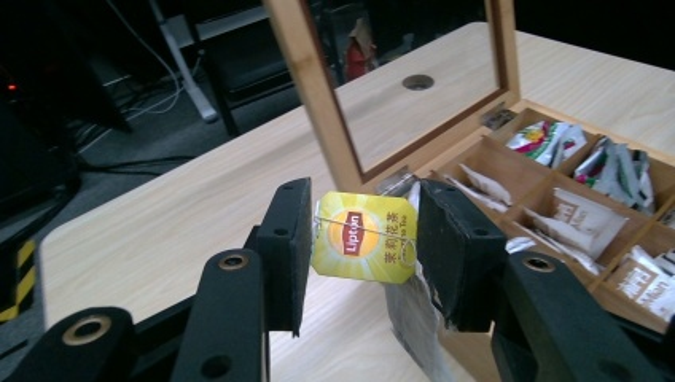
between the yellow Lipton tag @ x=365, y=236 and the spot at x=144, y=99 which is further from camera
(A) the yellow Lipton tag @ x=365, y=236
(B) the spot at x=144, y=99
B

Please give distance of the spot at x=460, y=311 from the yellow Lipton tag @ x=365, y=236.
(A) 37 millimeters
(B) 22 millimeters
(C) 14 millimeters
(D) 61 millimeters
A

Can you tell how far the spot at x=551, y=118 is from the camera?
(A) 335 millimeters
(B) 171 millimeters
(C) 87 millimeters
A

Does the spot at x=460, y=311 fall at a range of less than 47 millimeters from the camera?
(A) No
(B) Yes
A

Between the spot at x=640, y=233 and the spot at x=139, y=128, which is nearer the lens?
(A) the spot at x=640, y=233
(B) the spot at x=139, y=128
A

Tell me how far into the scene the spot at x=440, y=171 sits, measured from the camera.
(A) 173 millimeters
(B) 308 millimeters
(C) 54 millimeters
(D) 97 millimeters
B

